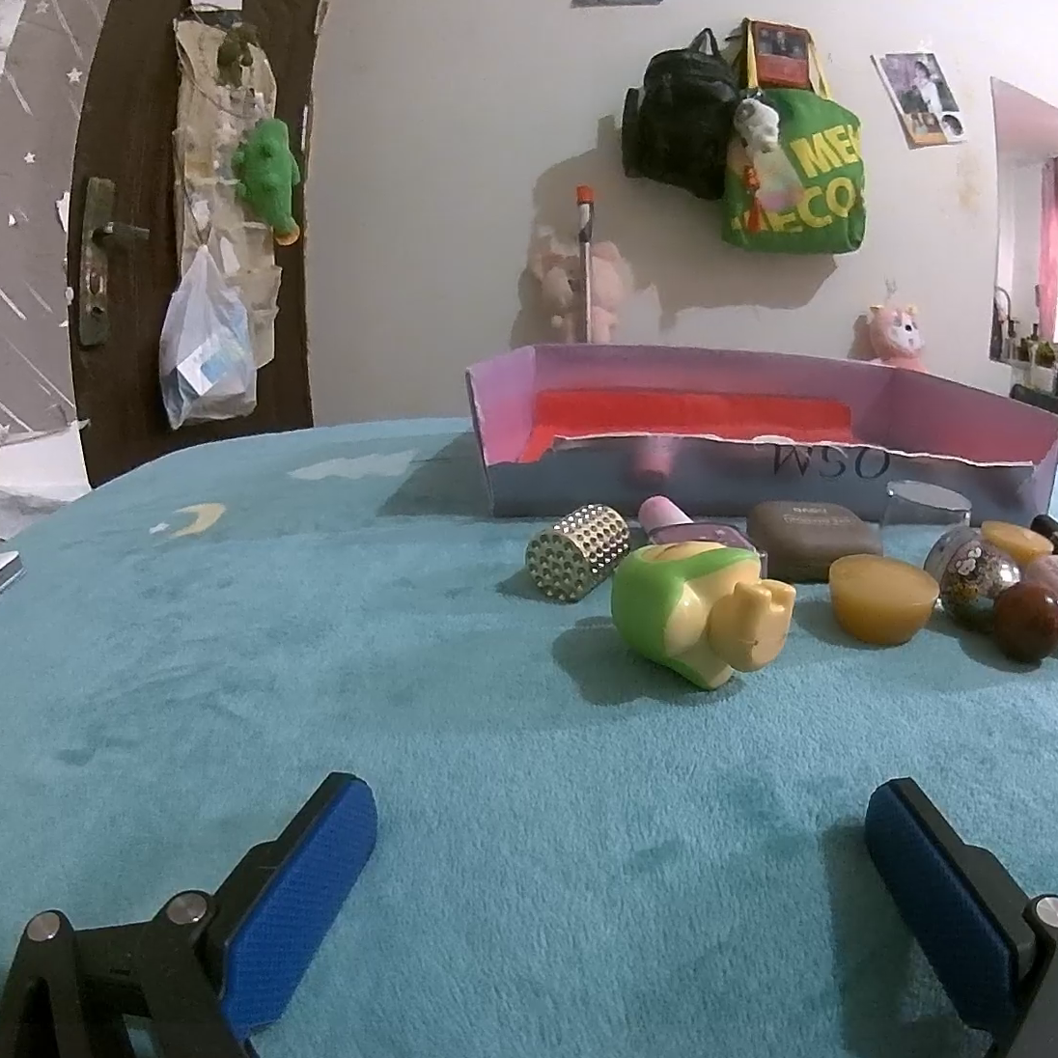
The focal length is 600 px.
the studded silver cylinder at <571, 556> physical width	1 inch.
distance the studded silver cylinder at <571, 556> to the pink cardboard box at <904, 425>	15 inches.
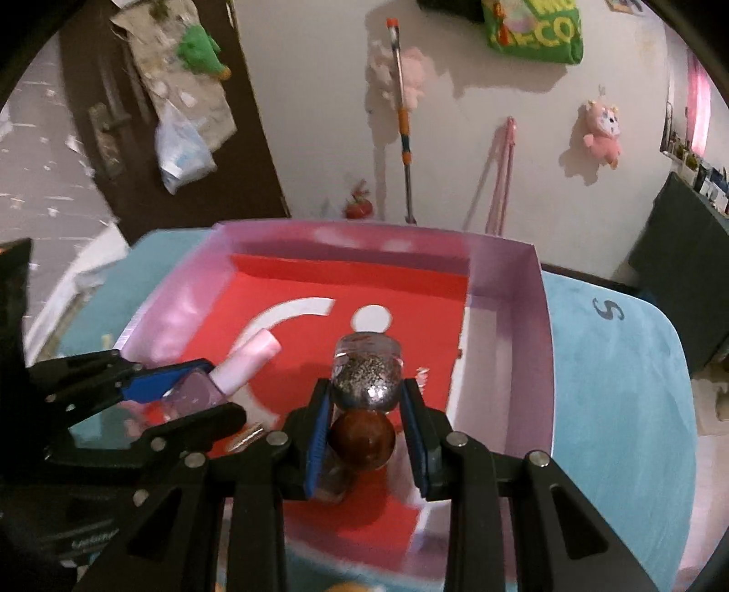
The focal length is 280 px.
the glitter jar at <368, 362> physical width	1 inch.
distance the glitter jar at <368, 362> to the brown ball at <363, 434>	1 inch.
